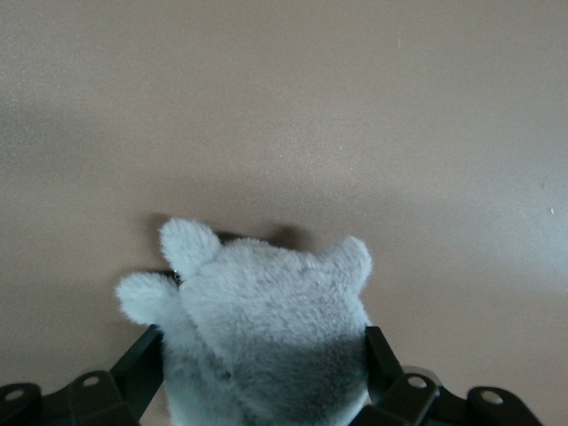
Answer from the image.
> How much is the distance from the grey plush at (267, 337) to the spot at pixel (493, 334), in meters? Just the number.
0.191
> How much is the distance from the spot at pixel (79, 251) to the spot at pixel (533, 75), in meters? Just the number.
0.268
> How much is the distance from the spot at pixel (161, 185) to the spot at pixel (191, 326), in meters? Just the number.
0.061
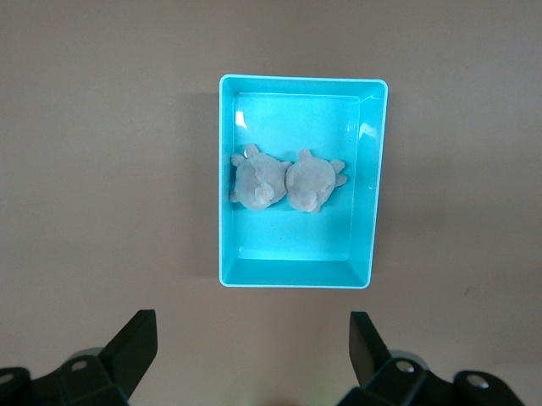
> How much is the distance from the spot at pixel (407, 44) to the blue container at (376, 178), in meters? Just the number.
0.247
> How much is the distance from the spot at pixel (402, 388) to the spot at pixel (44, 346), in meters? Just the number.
0.765
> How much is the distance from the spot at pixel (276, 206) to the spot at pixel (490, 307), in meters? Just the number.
0.482
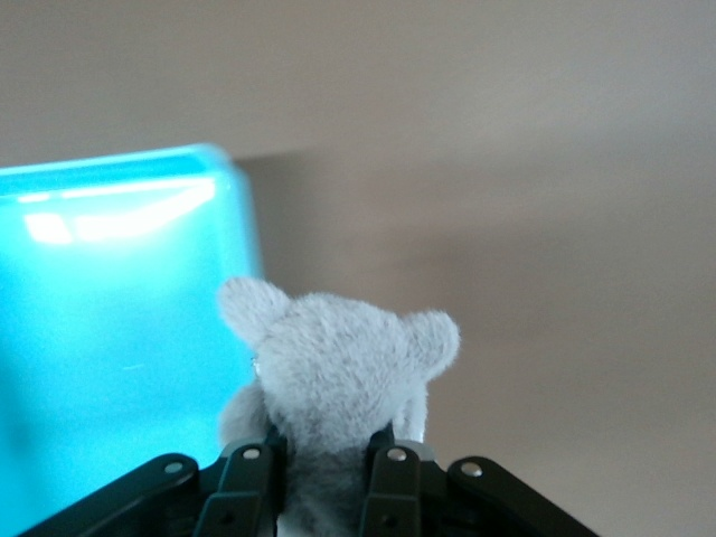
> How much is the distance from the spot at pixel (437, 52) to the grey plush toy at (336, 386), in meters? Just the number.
0.277
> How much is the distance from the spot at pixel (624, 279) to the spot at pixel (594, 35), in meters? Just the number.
0.200
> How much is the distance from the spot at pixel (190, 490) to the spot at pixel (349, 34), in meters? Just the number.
0.311
